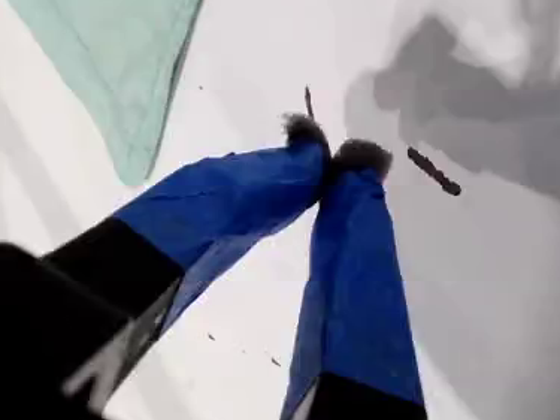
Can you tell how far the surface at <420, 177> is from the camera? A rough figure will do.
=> about 17 cm
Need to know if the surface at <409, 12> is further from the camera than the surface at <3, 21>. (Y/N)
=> N
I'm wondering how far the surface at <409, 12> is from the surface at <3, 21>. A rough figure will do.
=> about 22 cm
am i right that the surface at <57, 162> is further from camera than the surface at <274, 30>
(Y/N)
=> Y
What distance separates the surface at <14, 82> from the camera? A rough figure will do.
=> about 33 cm
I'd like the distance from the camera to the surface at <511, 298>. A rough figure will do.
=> about 16 cm
